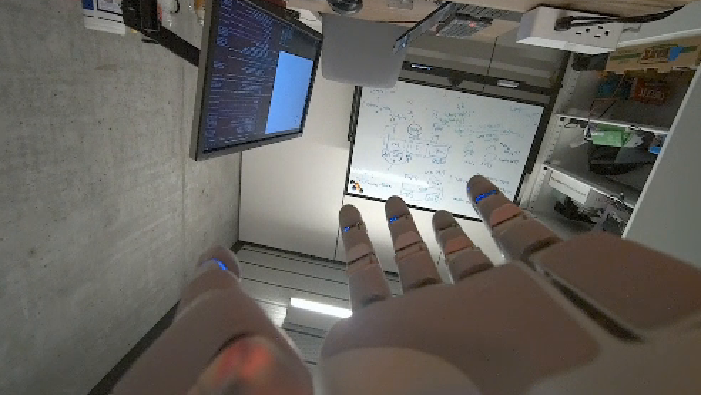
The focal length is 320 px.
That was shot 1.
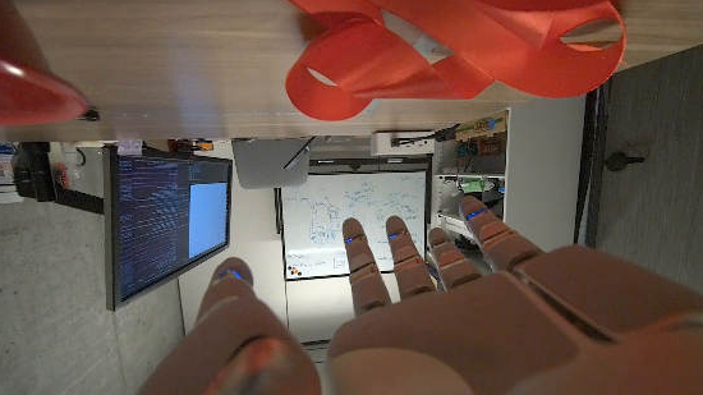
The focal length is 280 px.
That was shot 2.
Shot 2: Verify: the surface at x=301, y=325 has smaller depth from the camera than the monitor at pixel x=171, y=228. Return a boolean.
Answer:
false
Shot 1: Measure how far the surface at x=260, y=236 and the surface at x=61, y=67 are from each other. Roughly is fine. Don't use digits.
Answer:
one hundred eighty-seven centimetres
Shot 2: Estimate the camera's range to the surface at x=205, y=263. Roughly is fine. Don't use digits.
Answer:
two hundred thirty-eight centimetres
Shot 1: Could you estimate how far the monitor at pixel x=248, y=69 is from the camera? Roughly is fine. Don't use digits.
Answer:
eighty-five centimetres
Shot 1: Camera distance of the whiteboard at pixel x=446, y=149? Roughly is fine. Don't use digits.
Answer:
two hundred thirteen centimetres
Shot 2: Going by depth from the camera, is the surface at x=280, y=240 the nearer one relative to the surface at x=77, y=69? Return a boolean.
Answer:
false
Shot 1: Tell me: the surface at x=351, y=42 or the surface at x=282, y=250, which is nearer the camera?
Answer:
the surface at x=351, y=42
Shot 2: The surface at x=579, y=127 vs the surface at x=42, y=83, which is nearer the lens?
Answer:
the surface at x=42, y=83
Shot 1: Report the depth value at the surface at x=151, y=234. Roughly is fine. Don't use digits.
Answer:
one hundred sixty-eight centimetres
